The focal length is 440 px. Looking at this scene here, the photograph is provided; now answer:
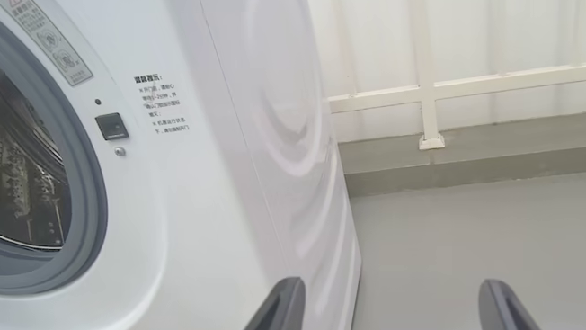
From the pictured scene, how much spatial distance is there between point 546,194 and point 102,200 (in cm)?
99.2

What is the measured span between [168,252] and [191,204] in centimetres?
6.5

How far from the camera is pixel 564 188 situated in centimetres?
103.7

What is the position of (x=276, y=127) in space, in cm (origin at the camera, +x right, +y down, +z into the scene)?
(-1.8, -4.1, 53.9)

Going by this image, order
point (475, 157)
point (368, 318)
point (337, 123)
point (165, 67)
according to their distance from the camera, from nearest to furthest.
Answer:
point (165, 67)
point (368, 318)
point (475, 157)
point (337, 123)

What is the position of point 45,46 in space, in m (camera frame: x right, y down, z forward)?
(-0.198, -0.092, 0.423)

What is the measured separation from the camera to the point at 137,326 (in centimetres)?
51.0

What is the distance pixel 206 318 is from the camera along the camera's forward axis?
19.11 inches

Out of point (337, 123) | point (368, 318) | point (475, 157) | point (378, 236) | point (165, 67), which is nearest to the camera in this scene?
point (165, 67)

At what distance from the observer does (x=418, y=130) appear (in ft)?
4.609

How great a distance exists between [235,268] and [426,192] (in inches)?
34.17

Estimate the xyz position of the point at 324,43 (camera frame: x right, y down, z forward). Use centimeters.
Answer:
(9.3, -33.6, 134.4)

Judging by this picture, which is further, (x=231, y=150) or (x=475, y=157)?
(x=475, y=157)

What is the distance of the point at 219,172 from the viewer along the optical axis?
41.0cm

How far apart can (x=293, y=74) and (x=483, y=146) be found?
2.650 feet

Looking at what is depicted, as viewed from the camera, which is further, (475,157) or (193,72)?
(475,157)

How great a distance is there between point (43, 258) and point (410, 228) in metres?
0.756

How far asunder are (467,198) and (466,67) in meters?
0.393

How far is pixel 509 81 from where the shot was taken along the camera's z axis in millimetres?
1208

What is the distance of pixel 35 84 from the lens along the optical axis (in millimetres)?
437

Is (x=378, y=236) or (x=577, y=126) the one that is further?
(x=577, y=126)

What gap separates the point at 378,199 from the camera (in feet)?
4.082

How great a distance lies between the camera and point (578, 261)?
0.775m
